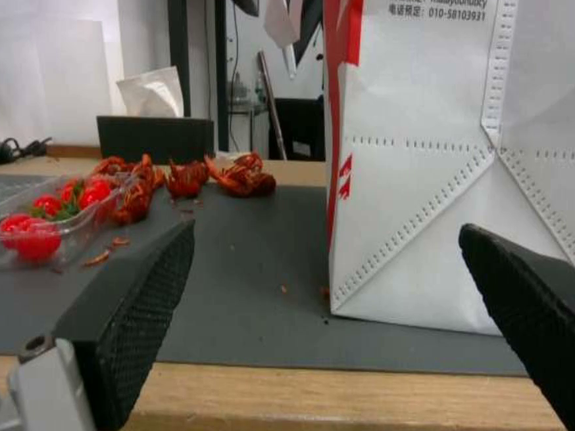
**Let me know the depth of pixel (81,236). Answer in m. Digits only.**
0.311

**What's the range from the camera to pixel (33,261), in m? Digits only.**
0.289

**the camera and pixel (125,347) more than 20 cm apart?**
no

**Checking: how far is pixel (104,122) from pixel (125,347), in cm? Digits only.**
72.6

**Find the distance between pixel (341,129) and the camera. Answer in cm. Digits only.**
19.9

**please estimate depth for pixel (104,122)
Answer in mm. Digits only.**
691

